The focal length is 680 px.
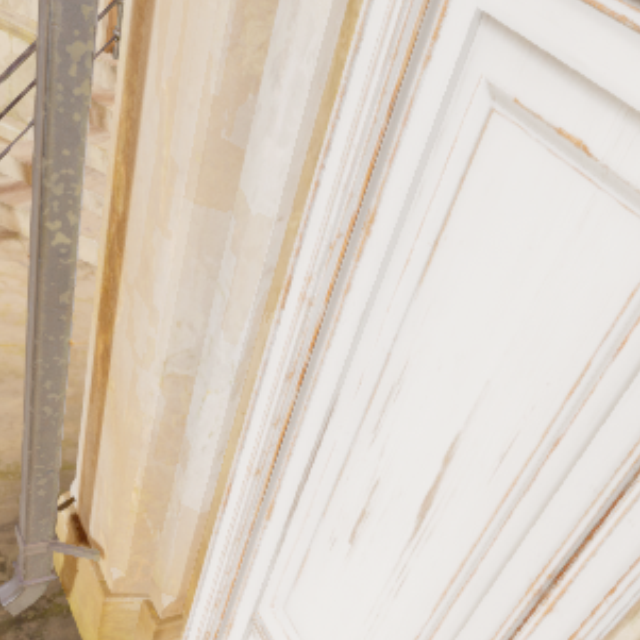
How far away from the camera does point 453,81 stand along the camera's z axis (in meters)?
1.80

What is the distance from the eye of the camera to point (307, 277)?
2194mm

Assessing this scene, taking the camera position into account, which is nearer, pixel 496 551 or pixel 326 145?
pixel 496 551

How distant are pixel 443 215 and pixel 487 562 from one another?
3.10 feet

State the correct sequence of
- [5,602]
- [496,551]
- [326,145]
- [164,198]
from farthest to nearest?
[5,602] > [164,198] > [326,145] > [496,551]

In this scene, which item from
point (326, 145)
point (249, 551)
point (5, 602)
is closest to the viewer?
point (326, 145)

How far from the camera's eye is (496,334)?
172 cm

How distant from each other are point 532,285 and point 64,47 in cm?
151

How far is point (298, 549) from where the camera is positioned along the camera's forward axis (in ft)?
8.47

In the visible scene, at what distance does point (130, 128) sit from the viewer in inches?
105

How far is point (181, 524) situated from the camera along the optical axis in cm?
303

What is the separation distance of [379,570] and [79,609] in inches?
88.0

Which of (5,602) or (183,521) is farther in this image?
(5,602)

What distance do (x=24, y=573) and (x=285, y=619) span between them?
1.42 meters

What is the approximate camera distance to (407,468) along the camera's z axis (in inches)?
80.1

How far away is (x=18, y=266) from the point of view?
6598 millimetres

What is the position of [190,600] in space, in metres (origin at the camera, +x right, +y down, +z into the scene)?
(-0.62, 1.35, 3.25)

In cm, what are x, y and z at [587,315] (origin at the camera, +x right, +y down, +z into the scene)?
(60, -1, 148)

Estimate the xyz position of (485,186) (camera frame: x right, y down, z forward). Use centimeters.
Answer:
(42, -33, 175)

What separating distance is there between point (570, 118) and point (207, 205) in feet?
4.14

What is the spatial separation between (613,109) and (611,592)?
0.99 metres

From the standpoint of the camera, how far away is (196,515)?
298 cm

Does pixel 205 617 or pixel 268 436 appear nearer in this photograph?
pixel 268 436
